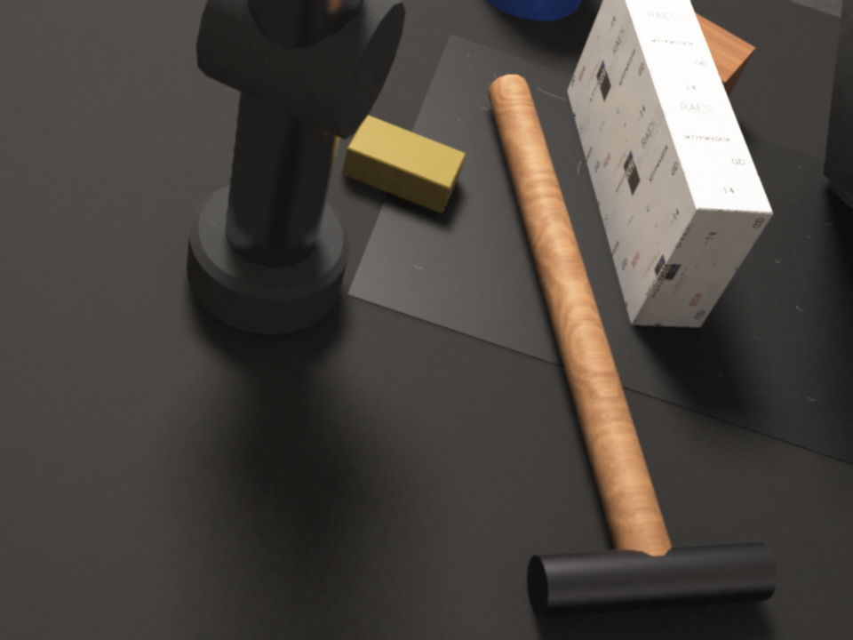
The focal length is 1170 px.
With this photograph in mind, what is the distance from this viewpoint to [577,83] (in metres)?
0.730

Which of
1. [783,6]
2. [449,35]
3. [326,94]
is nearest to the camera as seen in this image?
[326,94]

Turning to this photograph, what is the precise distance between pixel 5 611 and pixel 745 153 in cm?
40.8

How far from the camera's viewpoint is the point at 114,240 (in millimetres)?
599

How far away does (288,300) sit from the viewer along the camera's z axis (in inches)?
22.05

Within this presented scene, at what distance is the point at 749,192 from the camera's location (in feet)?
1.902

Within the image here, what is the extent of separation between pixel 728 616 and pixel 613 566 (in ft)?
0.230

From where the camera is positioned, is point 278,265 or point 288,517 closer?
point 288,517

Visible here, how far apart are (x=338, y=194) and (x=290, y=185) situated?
5.19 inches

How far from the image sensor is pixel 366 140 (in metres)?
0.651

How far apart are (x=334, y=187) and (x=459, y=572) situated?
237 mm

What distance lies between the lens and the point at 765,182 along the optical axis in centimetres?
73.4

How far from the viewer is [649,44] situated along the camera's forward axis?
63.7 cm

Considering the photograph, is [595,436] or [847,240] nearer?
[595,436]

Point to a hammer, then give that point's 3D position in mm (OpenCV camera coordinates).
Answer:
[605,423], at (86, 50, 562)

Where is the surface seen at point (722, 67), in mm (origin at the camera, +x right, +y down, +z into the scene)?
(181, -154, 717)

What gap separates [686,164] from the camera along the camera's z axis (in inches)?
22.93

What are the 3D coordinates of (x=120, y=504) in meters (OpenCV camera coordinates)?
(-0.133, 0.080, 0.511)
